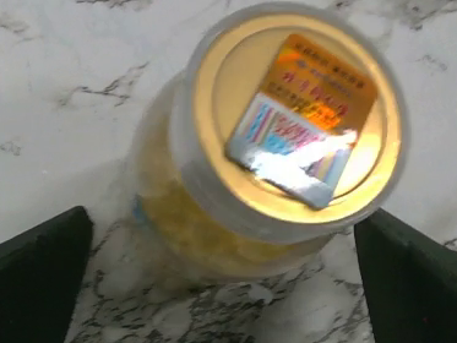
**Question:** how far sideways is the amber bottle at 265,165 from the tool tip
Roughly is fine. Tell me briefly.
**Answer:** Close to 0.01 m right.

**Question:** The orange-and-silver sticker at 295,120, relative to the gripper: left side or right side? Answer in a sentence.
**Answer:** For the orange-and-silver sticker at 295,120, it's right.

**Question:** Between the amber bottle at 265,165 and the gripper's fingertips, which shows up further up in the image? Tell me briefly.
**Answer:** The amber bottle at 265,165 is further up in the image.

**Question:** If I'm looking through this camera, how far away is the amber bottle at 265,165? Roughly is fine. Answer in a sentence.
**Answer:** It's about 0.07 m away.

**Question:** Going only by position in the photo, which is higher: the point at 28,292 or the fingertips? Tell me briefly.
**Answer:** The fingertips are higher in the photo.

